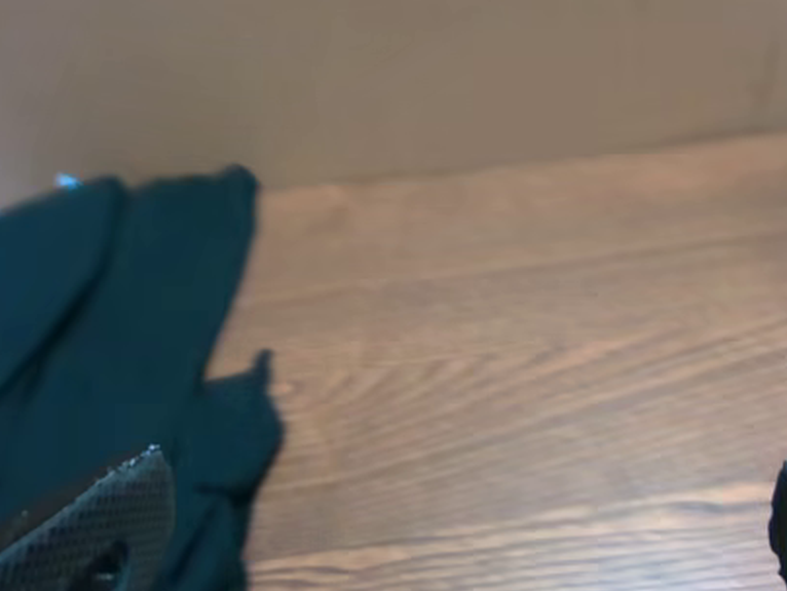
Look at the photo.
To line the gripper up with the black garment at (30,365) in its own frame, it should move 28.9 centimeters left and 16.9 centimeters down.
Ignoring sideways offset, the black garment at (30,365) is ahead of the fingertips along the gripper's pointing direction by 26.2 centimeters.
